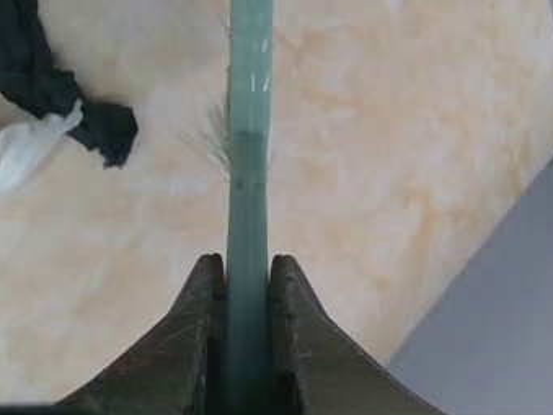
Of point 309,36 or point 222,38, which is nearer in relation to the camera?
point 222,38

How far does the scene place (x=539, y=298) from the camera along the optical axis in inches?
20.49

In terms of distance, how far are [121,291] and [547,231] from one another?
13.85 inches

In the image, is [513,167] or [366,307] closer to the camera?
[366,307]

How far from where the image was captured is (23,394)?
1.085 ft

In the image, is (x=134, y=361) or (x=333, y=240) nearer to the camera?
(x=134, y=361)

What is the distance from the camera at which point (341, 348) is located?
0.09 meters

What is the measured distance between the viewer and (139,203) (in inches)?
13.00

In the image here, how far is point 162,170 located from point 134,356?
0.24 meters

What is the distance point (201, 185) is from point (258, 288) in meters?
0.23

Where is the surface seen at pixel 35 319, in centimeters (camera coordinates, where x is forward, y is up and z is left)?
(32.0, -5.0, 10.9)

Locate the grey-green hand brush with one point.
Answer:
(247, 105)

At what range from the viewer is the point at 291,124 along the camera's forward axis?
0.37 meters

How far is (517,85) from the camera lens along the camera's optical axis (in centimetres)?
46.6

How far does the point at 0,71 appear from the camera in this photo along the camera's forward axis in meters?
0.27

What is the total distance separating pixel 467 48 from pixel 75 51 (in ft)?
0.80

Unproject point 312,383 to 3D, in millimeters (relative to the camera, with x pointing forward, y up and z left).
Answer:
(78, -19, -4)

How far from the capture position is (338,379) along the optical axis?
3.21 inches
